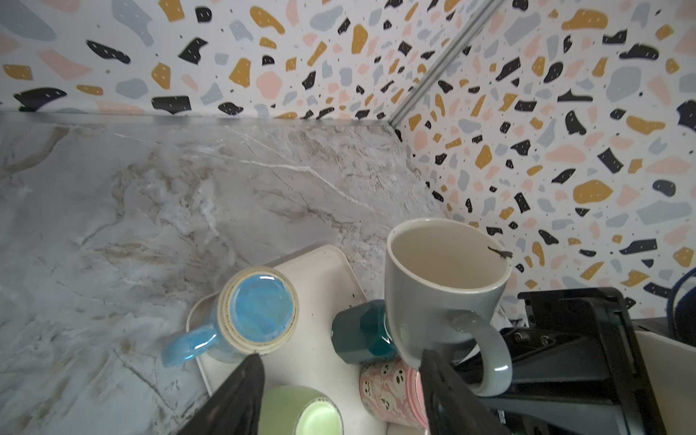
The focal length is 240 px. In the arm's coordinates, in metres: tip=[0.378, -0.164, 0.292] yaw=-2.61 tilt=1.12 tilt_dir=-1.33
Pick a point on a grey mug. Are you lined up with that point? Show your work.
Grey mug: pixel (444, 301)
Going straight down, the gripper lands at: (222, 391)
Gap right in the picture ≈ 0.073 m
Gap up in the picture ≈ 0.037 m
Picture right, in the arm's axes = (cos(yaw), sin(yaw)) = (cos(-2.61), sin(-2.61)) = (-0.862, -0.507)
Picture up, in the arm's axes = (-sin(yaw), cos(yaw)) = (0.507, -0.862)
Move = gap right * picture right + gap up * picture up = 0.073 * (-0.862, -0.507) + 0.037 * (0.507, -0.862) = (-0.044, -0.069) m
New position = tip + move = (0.378, -0.164) + (-0.044, -0.069) = (0.334, -0.233) m
Length of the move = sqrt((-0.044)^2 + (-0.069)^2) = 0.082 m
Lined up (within 0.02 m)? 0.082 >= 0.02, so no
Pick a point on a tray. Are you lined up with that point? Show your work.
Tray: pixel (320, 262)
Going straight down, the gripper lands at: (222, 391)
Gap right in the picture ≈ 0.119 m
Gap up in the picture ≈ 0.187 m
Picture right, in the arm's axes = (cos(yaw), sin(yaw)) = (cos(-2.61), sin(-2.61)) = (-0.862, -0.507)
Picture up, in the arm's axes = (-sin(yaw), cos(yaw)) = (0.507, -0.862)
Move = gap right * picture right + gap up * picture up = 0.119 * (-0.862, -0.507) + 0.187 * (0.507, -0.862) = (-0.008, -0.222) m
New position = tip + move = (0.378, -0.164) + (-0.008, -0.222) = (0.370, -0.386) m
Length of the move = sqrt((-0.008)^2 + (-0.222)^2) = 0.222 m
Lined up (within 0.02 m)? 0.222 >= 0.02, so no
